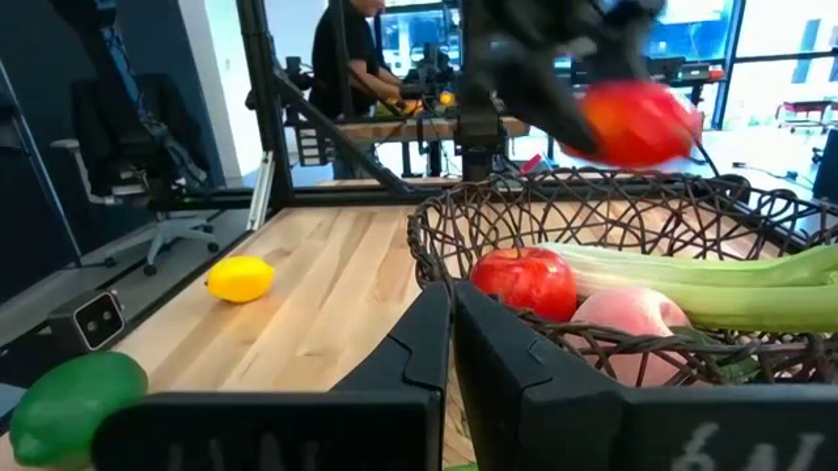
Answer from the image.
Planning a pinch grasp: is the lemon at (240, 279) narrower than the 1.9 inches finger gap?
No
